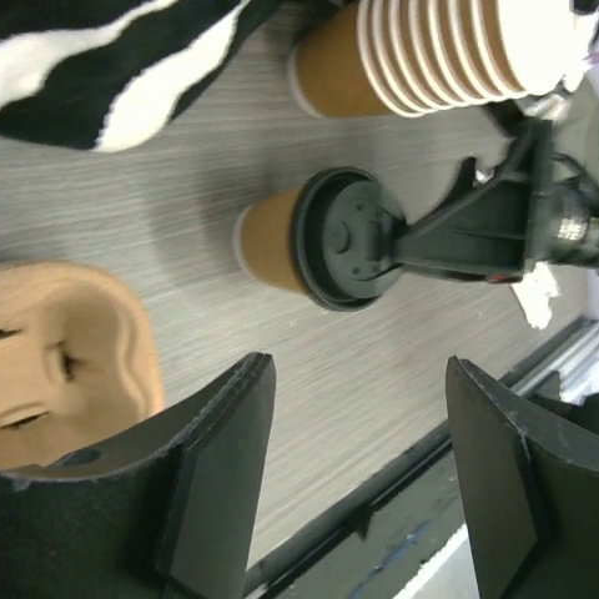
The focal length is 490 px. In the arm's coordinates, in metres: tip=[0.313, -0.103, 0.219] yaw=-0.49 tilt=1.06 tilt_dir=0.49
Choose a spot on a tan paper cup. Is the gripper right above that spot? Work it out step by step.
Tan paper cup: pixel (331, 81)
Where the gripper would land: (119, 317)
Offset right in the picture ≈ 0.124 m
Offset up in the picture ≈ 0.157 m
Picture right, in the arm's axes = (cos(yaw), sin(yaw)) = (cos(-0.49), sin(-0.49)) = (0.882, -0.471)
Picture up, in the arm's axes = (-sin(yaw), cos(yaw)) = (0.471, 0.882)
Move = offset right × picture right + offset up × picture up = 0.124 × (0.882, -0.471) + 0.157 × (0.471, 0.882) = (0.183, 0.080) m
Target = tip + move = (0.313, -0.103) + (0.183, 0.080) = (0.496, -0.023) m
Length of the move = √(0.183² + 0.080²) = 0.200 m
Lined up (within 0.02 m)? 0.200 ≥ 0.02, so no
